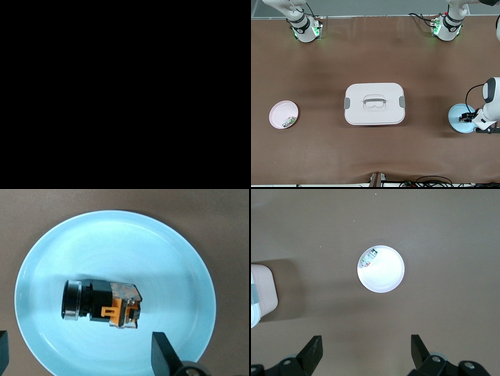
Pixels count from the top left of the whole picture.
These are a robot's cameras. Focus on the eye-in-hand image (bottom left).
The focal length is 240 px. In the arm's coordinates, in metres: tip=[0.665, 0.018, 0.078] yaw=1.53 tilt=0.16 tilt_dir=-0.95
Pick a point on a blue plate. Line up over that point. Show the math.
Blue plate: pixel (169, 257)
Going straight down, the gripper lands at: (89, 315)
Error right in the image ≈ 0.069 m
Error up in the image ≈ 0.046 m
Image right, in the arm's axes = (cos(yaw), sin(yaw)) = (cos(1.53), sin(1.53)) = (0.041, 0.999)
Image up, in the arm's axes = (-sin(yaw), cos(yaw)) = (-0.999, 0.041)
Move = error right * image right + error up * image up = 0.069 * (0.041, 0.999) + 0.046 * (-0.999, 0.041) = (-0.043, 0.071) m
Target = tip + move = (0.665, 0.018) + (-0.043, 0.071) = (0.622, 0.089) m
Length of the move = sqrt((-0.043)^2 + 0.071^2) = 0.083 m
Lined up to begin with (within 0.02 m)? 0.083 >= 0.02, so no
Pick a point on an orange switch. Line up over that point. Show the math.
Orange switch: pixel (103, 303)
Going straight down, the gripper lands at: (89, 315)
Error right in the image ≈ 0.013 m
Error up in the image ≈ 0.012 m
Image right, in the arm's axes = (cos(yaw), sin(yaw)) = (cos(1.53), sin(1.53)) = (0.041, 0.999)
Image up, in the arm's axes = (-sin(yaw), cos(yaw)) = (-0.999, 0.041)
Move = error right * image right + error up * image up = 0.013 * (0.041, 0.999) + 0.012 * (-0.999, 0.041) = (-0.011, 0.013) m
Target = tip + move = (0.665, 0.018) + (-0.011, 0.013) = (0.654, 0.031) m
Length of the move = sqrt((-0.011)^2 + 0.013^2) = 0.017 m
Lined up to begin with (within 0.02 m)? 0.017 < 0.02, so yes
